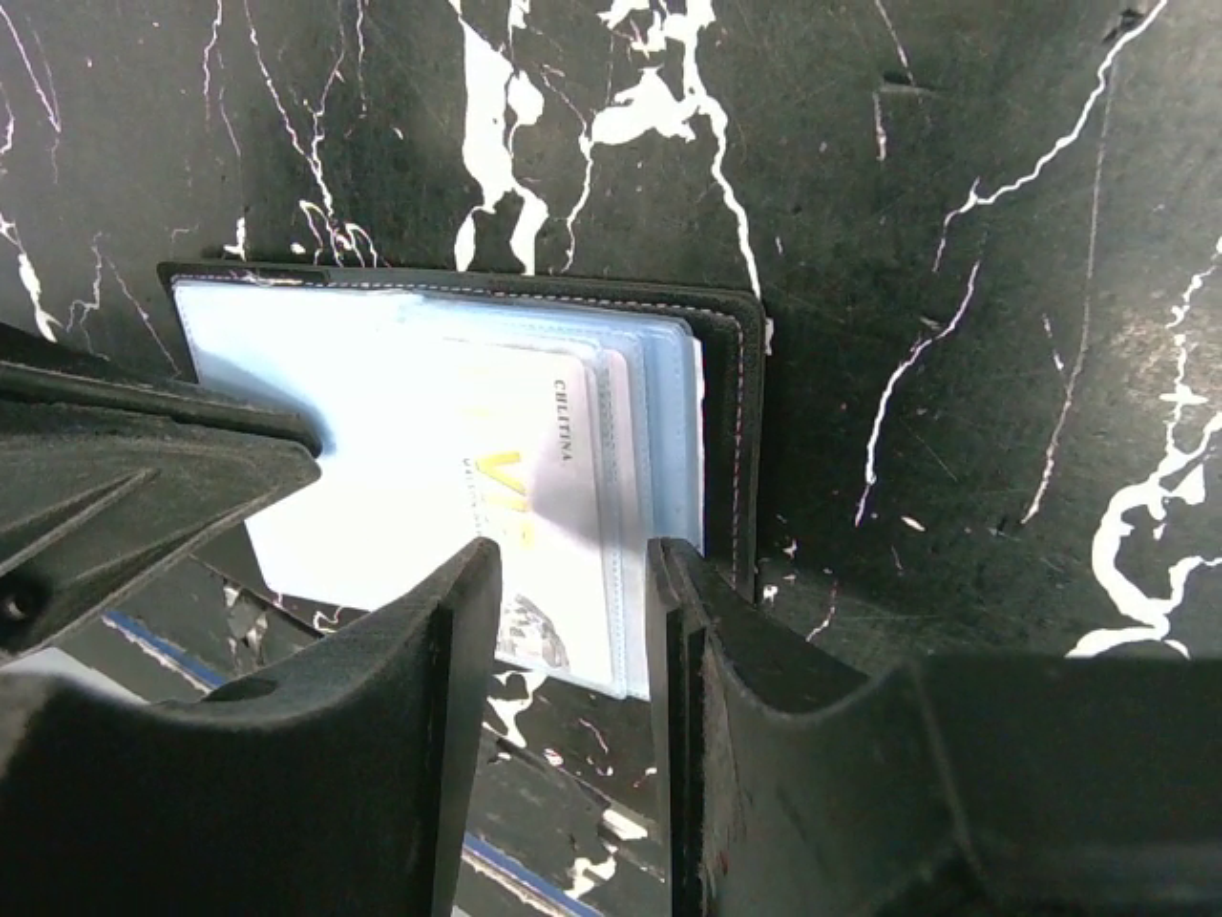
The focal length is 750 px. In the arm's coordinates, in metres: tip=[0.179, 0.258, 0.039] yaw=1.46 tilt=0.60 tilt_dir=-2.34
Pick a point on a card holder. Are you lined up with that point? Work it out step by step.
Card holder: pixel (722, 319)
Spot straight below the gripper: (601, 517)
Gap right in the image ≈ 0.019 m
Gap up in the image ≈ 0.044 m
Image right, in the arm's axes = (cos(yaw), sin(yaw)) = (cos(1.46), sin(1.46)) = (0.111, 0.994)
Image up, in the arm's axes = (-sin(yaw), cos(yaw)) = (-0.994, 0.111)
Move = gap right * image right + gap up * image up = 0.019 * (0.111, 0.994) + 0.044 * (-0.994, 0.111) = (-0.042, 0.024) m
Target = tip + move = (0.179, 0.258) + (-0.042, 0.024) = (0.137, 0.282) m
Length of the move = sqrt((-0.042)^2 + 0.024^2) = 0.048 m
Lined up (within 0.02 m)? 0.048 >= 0.02, so no
